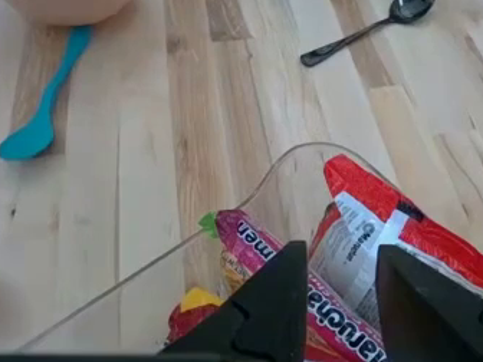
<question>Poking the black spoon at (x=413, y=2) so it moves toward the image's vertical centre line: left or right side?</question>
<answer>right</answer>
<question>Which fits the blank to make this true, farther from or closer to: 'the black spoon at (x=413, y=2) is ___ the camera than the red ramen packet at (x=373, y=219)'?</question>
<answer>farther from</answer>
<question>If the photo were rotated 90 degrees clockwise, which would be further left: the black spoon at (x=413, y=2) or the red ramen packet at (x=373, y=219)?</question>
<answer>the red ramen packet</answer>
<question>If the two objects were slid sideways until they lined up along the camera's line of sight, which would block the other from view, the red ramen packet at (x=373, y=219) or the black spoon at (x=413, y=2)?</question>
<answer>the red ramen packet</answer>
